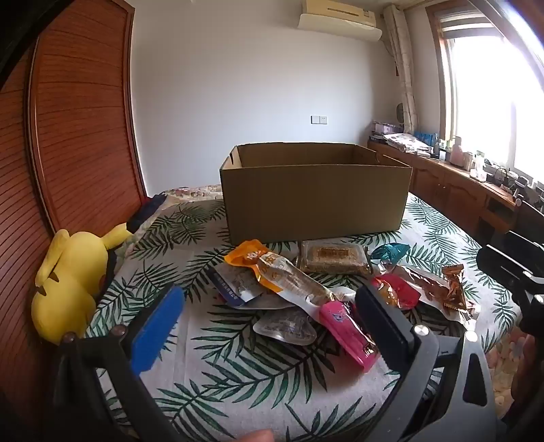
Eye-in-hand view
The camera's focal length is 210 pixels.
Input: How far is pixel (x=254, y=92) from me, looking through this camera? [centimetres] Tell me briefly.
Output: 175 centimeters or so.
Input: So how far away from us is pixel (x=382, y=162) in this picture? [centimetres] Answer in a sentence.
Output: I'd estimate 37 centimeters.
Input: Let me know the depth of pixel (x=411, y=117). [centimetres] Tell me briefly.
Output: Around 153 centimeters.
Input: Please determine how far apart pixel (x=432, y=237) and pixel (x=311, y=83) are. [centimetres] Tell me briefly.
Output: 204 centimeters or so.
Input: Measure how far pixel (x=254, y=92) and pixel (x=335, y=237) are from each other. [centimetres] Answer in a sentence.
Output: They're about 195 centimeters apart.
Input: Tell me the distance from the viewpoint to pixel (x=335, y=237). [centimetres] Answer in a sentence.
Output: Pixel (x=335, y=237) sits about 34 centimeters away.
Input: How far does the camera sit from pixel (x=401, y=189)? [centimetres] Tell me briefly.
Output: Somewhere near 30 centimeters.
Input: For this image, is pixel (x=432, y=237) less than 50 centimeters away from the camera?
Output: yes
